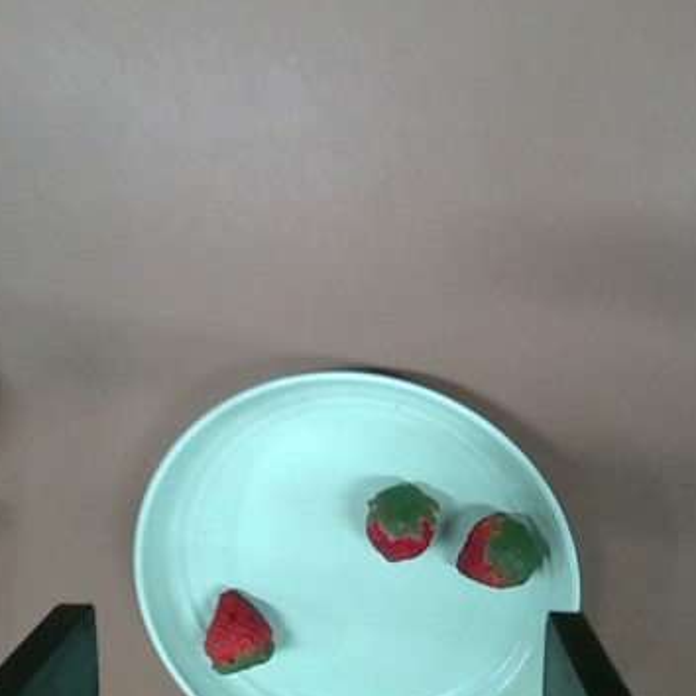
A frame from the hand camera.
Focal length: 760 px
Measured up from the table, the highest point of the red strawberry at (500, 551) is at 3.6cm.
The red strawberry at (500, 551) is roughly 2.9cm across.
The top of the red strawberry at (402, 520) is 3.0cm above the table.
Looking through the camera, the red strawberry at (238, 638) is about 35.0cm away.
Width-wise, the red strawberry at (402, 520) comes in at 2.8cm.
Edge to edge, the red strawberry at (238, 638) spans 3.0cm.
